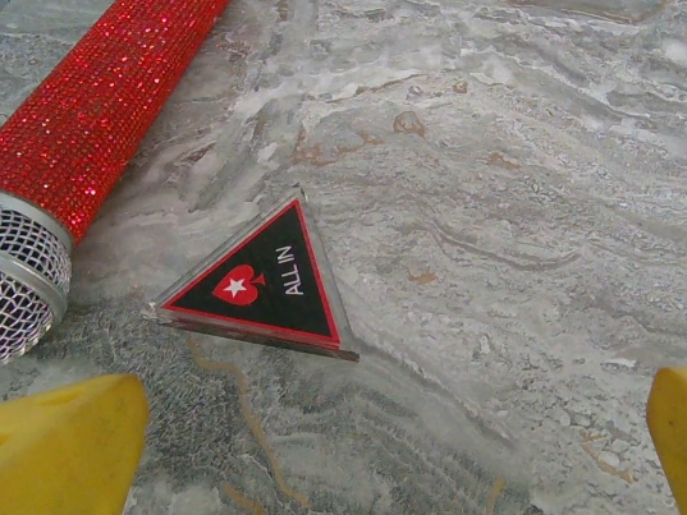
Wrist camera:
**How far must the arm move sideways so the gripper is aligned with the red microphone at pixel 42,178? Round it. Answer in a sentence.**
The lateral move that lines the hand up with the red microphone at pixel 42,178 is 11 centimeters left.

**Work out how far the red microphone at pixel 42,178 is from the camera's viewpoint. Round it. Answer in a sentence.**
The red microphone at pixel 42,178 sits 16 centimeters from the camera.

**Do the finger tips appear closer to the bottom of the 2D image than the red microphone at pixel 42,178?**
Yes.

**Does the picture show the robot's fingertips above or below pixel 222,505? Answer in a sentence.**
The robot's fingertips appear above pixel 222,505 in the picture.

